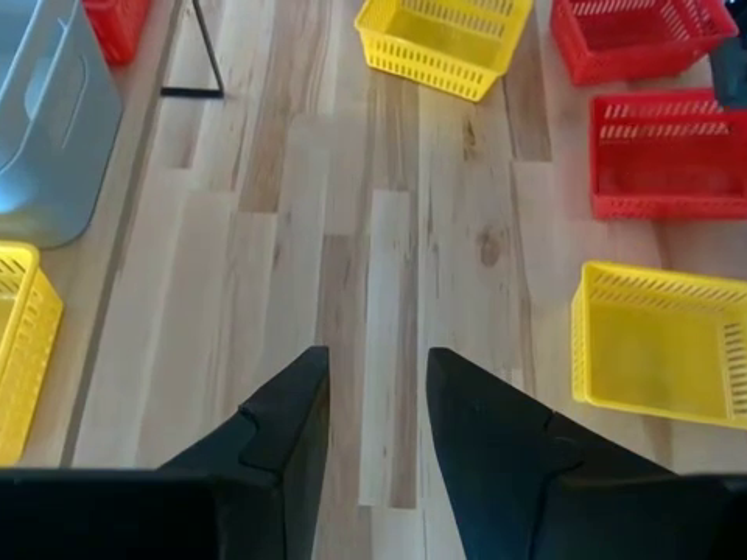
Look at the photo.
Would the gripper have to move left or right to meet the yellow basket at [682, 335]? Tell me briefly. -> From the hand's current position, the yellow basket at [682, 335] is to the right.
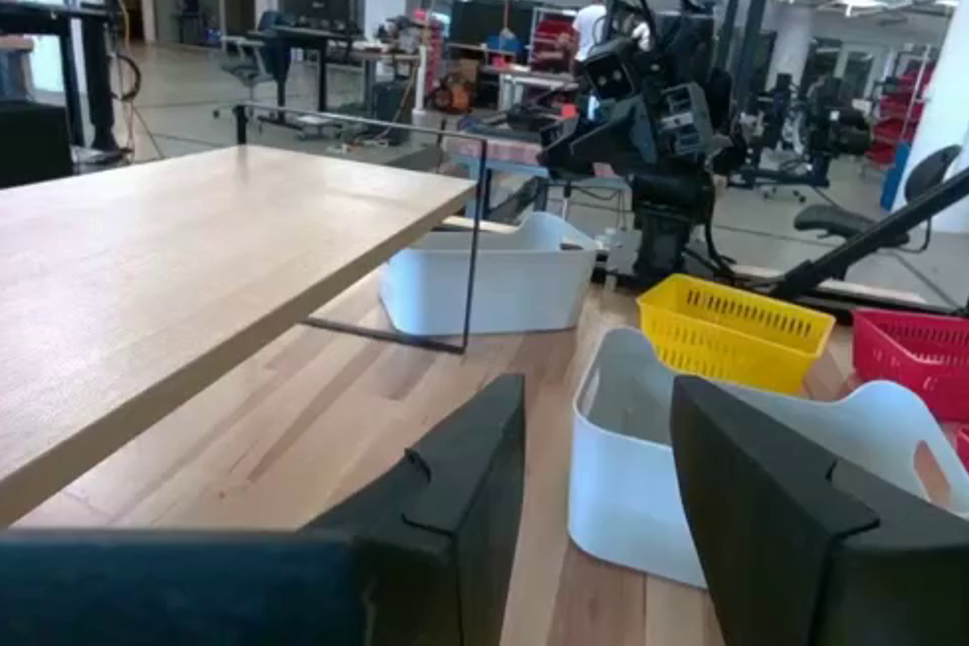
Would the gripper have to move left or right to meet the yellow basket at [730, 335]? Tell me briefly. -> From the hand's current position, the yellow basket at [730, 335] is to the right.
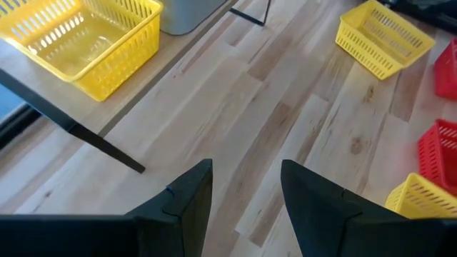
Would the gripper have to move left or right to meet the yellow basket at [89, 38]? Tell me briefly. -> From the hand's current position, the yellow basket at [89, 38] is to the left.
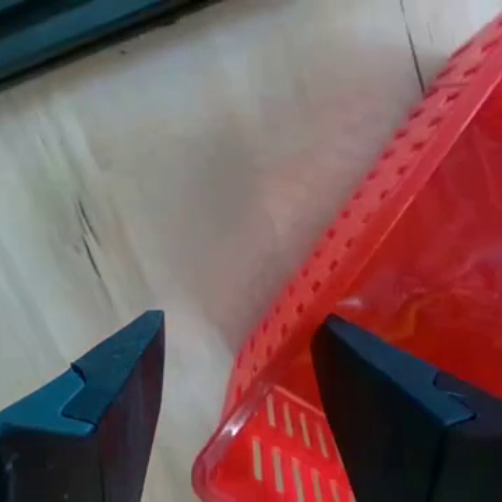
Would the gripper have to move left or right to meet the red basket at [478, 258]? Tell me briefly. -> From the hand's current position, the red basket at [478, 258] is to the right.
